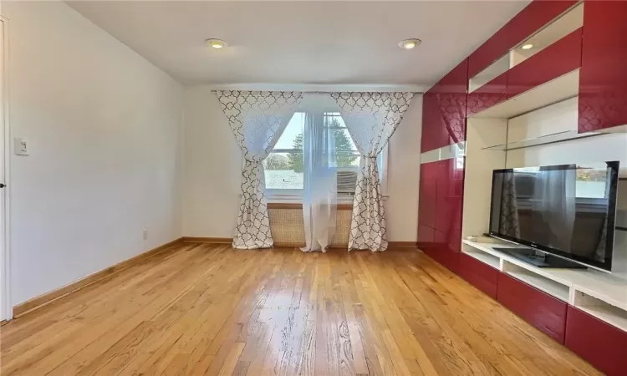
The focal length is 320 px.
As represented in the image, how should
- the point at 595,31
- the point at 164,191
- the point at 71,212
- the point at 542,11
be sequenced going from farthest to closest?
the point at 164,191 → the point at 71,212 → the point at 542,11 → the point at 595,31

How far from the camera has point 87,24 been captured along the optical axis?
2.59 metres

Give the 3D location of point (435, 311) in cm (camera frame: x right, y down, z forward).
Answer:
(88, 89, 228)

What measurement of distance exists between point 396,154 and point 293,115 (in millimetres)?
1545

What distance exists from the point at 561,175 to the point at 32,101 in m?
3.57

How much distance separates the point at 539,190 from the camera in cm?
228

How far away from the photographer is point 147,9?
7.76ft

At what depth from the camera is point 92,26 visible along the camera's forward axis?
2645 millimetres

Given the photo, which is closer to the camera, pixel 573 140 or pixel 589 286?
pixel 589 286

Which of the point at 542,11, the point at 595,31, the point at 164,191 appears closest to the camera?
the point at 595,31

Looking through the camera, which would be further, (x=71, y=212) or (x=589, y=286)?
(x=71, y=212)

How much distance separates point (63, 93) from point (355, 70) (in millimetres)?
2774

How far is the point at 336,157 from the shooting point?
14.3 feet

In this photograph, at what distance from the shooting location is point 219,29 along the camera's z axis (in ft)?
8.77

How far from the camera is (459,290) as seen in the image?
2730 millimetres

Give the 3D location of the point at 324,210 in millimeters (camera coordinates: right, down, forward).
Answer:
(152, 310, 4258)

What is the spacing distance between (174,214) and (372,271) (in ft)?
9.05

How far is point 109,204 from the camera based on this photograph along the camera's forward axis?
9.61 feet

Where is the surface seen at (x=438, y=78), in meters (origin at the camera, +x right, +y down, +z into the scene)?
(1.53, -1.35, 3.86)

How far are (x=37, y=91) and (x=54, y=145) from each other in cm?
38

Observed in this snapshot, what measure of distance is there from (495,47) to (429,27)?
0.58m

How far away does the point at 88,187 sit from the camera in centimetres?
265

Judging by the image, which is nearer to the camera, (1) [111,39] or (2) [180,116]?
(1) [111,39]
